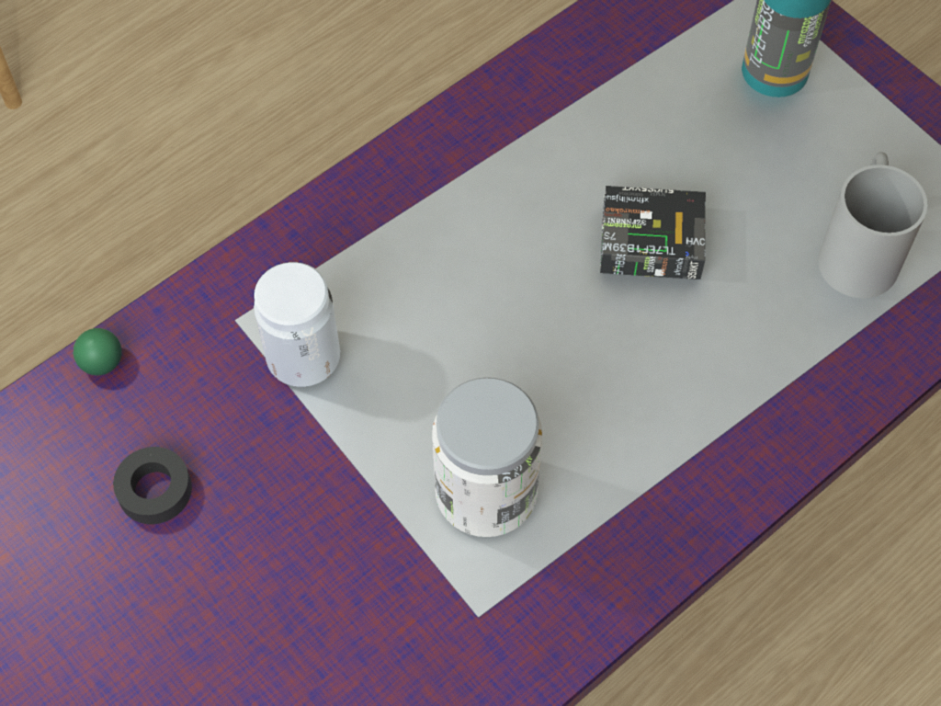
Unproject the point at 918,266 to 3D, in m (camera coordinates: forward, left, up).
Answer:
(1.364, -0.389, 0.075)

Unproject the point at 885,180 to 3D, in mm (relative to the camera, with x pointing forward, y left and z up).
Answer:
(1310, -346, 144)

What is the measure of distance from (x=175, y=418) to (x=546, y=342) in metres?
0.315

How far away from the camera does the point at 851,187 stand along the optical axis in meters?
1.308

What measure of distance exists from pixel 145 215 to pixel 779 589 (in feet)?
3.699

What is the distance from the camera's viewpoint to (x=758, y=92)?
4.778 ft

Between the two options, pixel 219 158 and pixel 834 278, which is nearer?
pixel 834 278

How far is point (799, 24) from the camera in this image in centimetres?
136.5

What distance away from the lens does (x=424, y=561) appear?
1.235 m

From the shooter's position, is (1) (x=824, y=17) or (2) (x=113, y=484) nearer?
(2) (x=113, y=484)

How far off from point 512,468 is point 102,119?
1626 mm

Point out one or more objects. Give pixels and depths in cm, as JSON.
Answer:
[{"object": "mug", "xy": [878, 209], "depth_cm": 134.4}, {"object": "jar", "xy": [297, 324], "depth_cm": 121.7}]

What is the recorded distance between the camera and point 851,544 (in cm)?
220.4

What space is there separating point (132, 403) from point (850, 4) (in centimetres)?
178.1

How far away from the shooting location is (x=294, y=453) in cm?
128.1

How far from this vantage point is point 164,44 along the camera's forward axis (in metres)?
2.642

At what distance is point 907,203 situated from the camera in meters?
1.313

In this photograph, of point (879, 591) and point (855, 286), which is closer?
point (855, 286)
